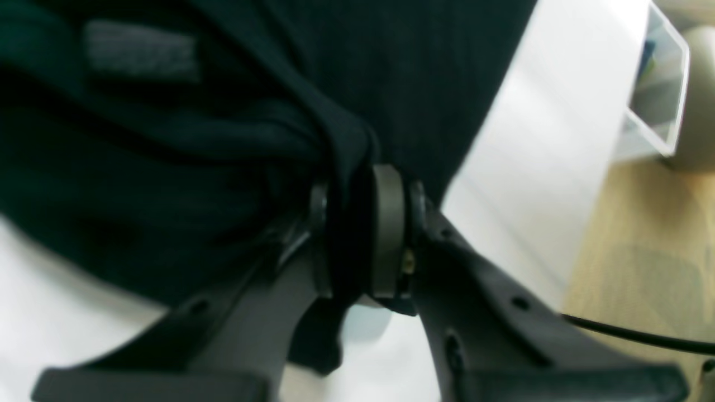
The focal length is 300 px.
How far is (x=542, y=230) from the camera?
0.18 m

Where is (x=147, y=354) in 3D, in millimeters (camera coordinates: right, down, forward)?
(-36, 25, 50)

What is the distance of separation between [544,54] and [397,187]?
0.18m

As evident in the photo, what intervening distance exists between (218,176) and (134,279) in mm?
43

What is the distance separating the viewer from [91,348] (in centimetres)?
10.6

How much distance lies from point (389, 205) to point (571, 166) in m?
0.17

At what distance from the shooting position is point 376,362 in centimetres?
13.8

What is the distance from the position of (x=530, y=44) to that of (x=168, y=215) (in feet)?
0.73

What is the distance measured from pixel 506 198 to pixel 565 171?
0.05 meters

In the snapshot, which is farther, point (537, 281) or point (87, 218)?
point (537, 281)

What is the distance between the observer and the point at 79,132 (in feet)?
0.32

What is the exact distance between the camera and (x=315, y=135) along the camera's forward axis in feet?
0.35

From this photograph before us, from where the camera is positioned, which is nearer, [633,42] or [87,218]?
[87,218]

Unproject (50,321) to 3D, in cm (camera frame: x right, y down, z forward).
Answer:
(-11.0, 4.1, 10.4)

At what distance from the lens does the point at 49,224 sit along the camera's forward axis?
9.3cm

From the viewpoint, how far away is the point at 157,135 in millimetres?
102

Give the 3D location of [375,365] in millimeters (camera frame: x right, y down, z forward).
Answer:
(5, 74, 138)

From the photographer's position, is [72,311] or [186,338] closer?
[186,338]

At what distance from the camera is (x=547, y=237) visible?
18.1 cm

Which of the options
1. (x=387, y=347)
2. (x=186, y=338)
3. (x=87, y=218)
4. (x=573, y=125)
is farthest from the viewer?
(x=573, y=125)

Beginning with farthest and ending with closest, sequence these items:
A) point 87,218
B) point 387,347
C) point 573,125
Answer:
point 573,125
point 387,347
point 87,218

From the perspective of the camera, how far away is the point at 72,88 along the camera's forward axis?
96 mm
